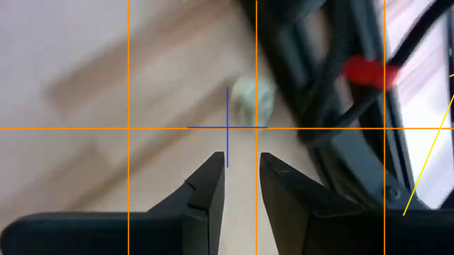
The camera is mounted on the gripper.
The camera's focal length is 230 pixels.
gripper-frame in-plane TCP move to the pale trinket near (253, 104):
0.01 metres right, then 0.02 metres up
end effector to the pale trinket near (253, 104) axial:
0.04 metres
